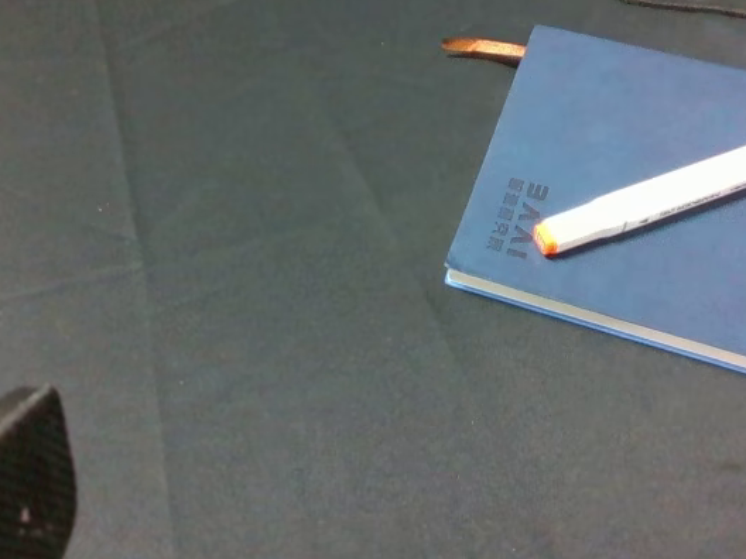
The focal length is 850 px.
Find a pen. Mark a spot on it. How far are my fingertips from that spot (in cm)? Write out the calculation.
Where the fingertips would meet: at (412, 435), depth ≈ 12.4 cm
Pen: at (630, 208), depth ≈ 38.0 cm
Forward = object depth - fingertip depth = 38.0 - 12.4 = 25.6 cm
Right of the fingertips ≈ 10.3 cm
Down from the fingertips ≈ -3.9 cm
Total distance = √(forward² + right² + down²) = √(25.6² + 10.3² + (-3.9)²) = 27.9 cm
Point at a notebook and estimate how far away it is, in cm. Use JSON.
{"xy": [725, 285], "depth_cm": 37.3}
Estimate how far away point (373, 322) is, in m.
0.382
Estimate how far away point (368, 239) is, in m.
0.406
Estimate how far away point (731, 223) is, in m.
0.388
